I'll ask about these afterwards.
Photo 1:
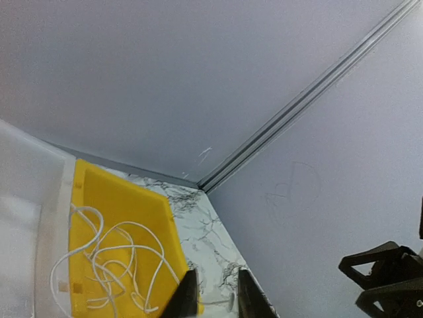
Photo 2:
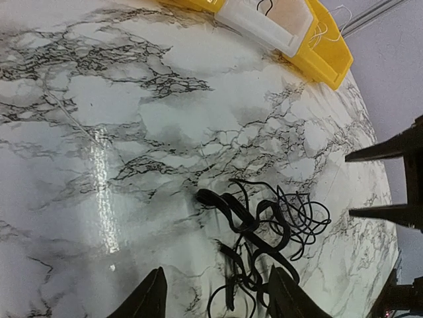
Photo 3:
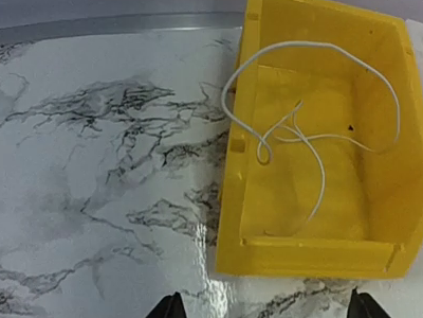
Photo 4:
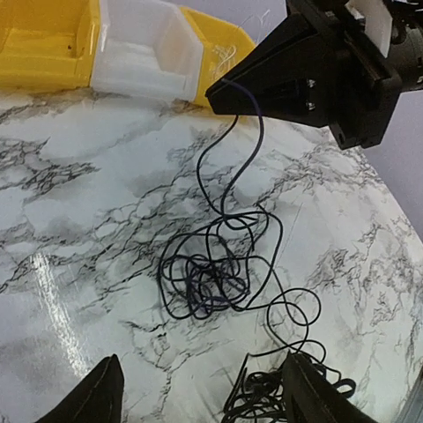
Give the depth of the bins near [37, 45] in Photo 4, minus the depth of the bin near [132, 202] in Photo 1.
6.5 centimeters
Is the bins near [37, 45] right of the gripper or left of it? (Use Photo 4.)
left
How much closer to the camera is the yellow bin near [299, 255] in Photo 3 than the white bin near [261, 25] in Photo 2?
4.1 centimeters
